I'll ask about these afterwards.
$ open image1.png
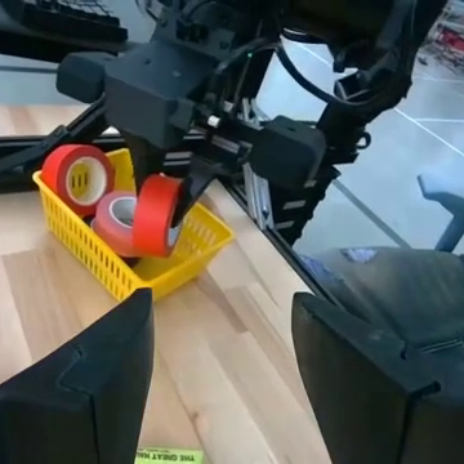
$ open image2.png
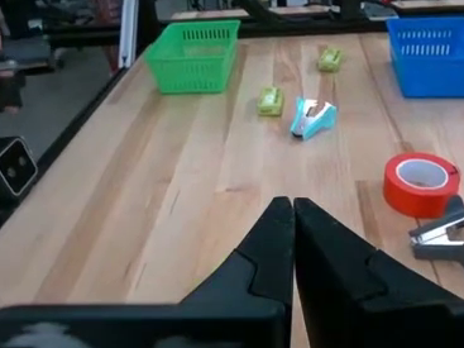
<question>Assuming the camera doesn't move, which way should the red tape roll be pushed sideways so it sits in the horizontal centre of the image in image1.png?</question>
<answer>Right</answer>
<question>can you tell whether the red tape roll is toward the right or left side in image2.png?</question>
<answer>Right</answer>
